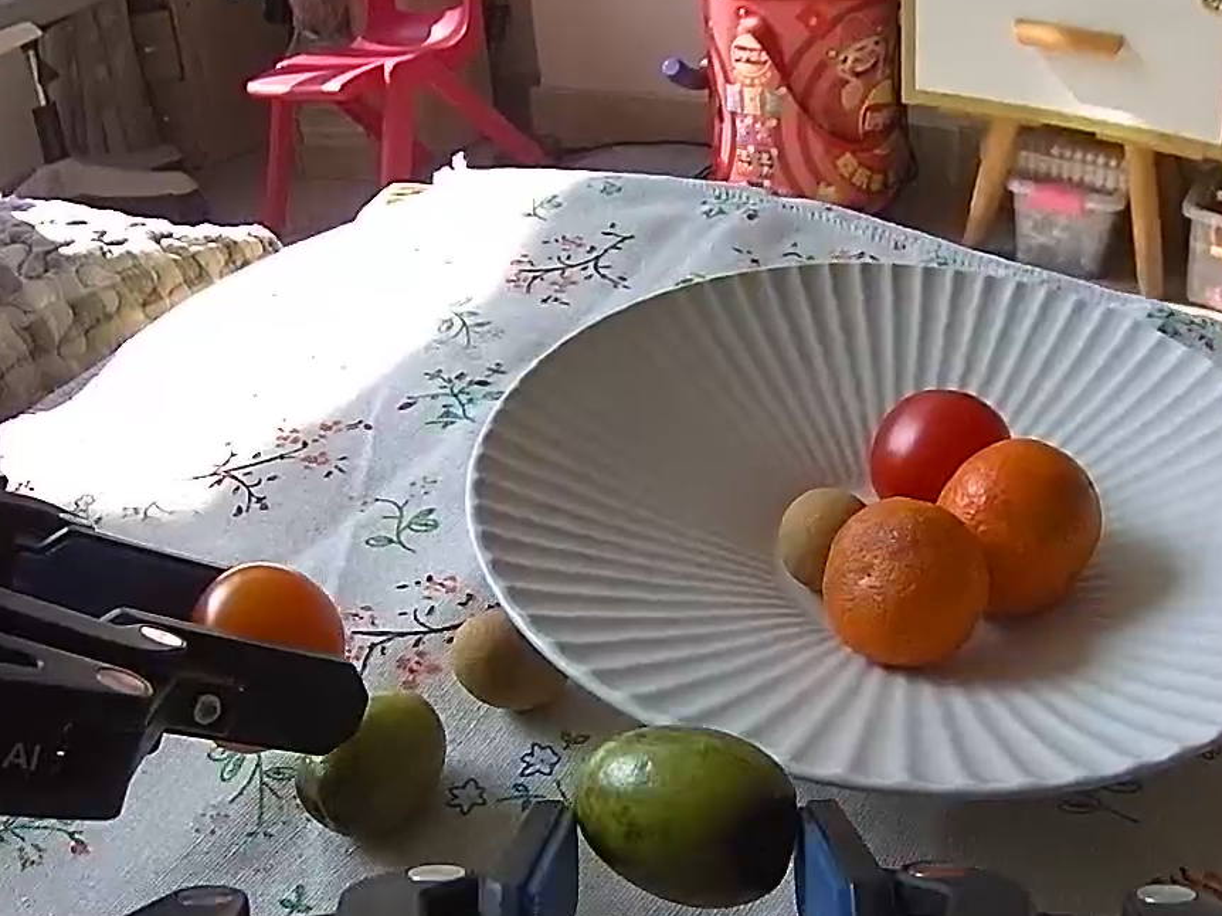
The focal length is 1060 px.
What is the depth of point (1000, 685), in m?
0.218
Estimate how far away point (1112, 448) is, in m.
0.276
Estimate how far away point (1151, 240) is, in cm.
108.7
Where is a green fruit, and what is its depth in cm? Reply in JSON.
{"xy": [688, 813], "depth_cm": 13.1}
